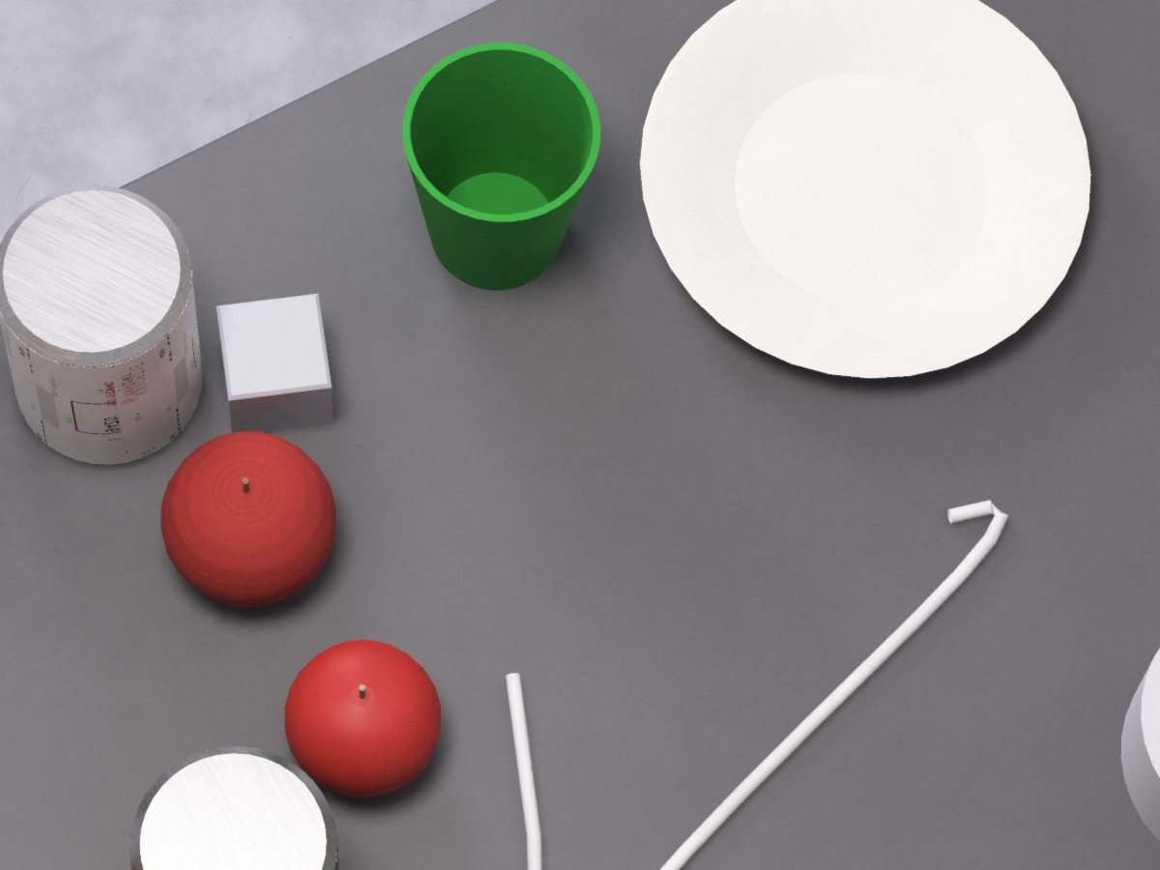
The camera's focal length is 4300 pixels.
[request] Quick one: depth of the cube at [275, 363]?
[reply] It's roughly 5.5 ft from the lens.
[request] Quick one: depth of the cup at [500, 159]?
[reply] It's roughly 5.7 ft from the lens.
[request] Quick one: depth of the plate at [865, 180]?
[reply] It's roughly 5.7 ft from the lens.
